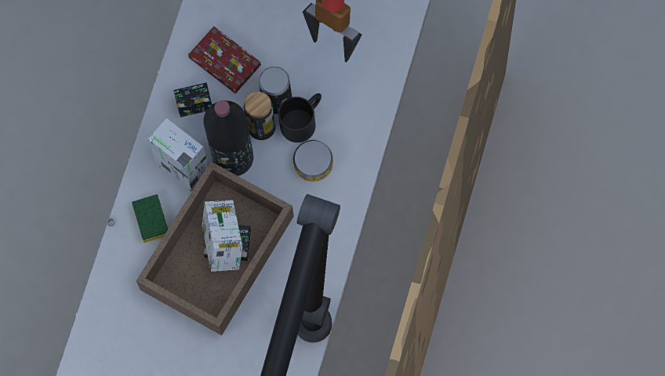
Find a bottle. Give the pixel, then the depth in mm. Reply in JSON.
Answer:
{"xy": [229, 136], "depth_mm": 4142}

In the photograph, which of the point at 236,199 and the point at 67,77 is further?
the point at 67,77

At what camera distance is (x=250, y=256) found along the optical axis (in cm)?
431.0

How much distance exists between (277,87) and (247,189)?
0.224 metres

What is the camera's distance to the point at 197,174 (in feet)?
14.129

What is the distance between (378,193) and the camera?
5.155 m

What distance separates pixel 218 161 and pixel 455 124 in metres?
1.069

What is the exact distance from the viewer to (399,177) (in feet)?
16.949

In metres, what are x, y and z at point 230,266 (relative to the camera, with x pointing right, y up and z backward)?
(-0.211, -0.163, -4.231)

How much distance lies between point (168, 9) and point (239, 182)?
1.159 metres

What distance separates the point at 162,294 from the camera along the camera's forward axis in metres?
4.215

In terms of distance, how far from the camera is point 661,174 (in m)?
5.150

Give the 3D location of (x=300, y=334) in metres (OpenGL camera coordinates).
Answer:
(-0.066, -0.303, -4.224)

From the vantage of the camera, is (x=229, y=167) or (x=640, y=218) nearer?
(x=229, y=167)

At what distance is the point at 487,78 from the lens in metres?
4.444

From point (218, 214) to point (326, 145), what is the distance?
293 millimetres

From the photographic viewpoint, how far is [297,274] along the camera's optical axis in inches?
147.98

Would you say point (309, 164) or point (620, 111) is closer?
point (309, 164)

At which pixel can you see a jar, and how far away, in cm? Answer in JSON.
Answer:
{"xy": [259, 115], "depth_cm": 425.2}
